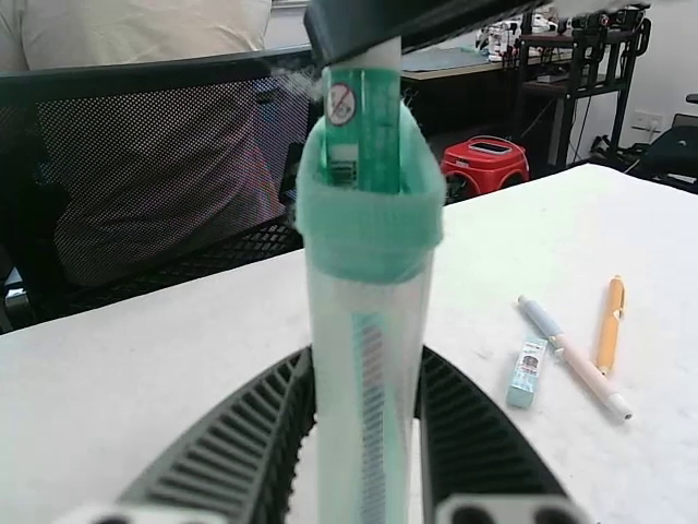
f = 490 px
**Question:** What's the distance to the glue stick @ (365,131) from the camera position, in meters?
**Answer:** Approx. 0.100 m.

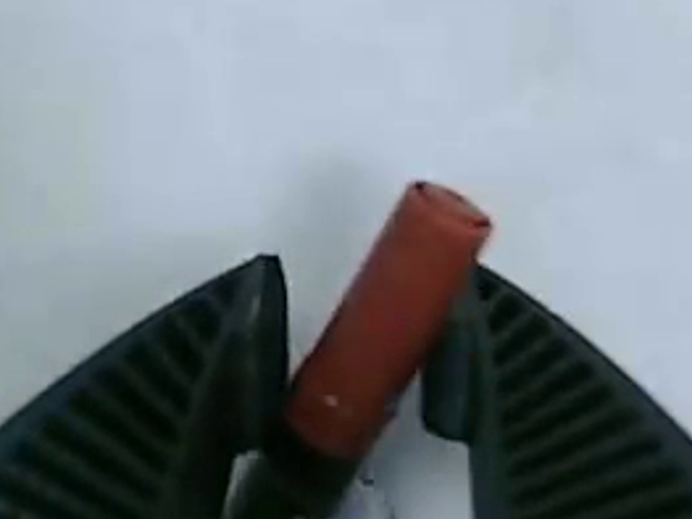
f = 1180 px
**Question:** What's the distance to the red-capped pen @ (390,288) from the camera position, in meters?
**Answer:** Approx. 0.123 m.

